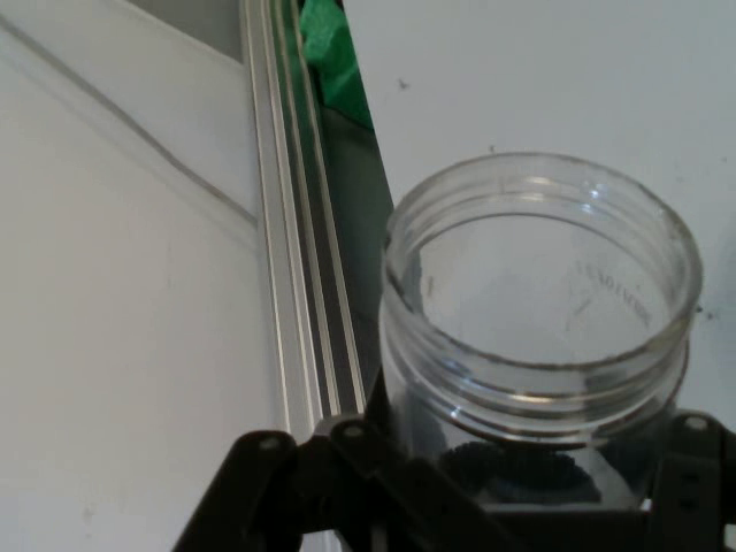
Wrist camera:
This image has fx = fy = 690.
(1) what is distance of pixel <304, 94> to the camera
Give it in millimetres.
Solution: around 782 mm
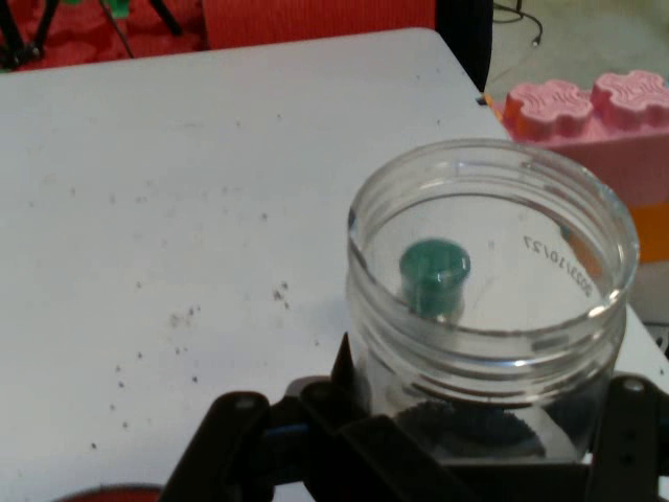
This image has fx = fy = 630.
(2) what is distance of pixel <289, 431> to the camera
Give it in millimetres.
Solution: around 132 mm
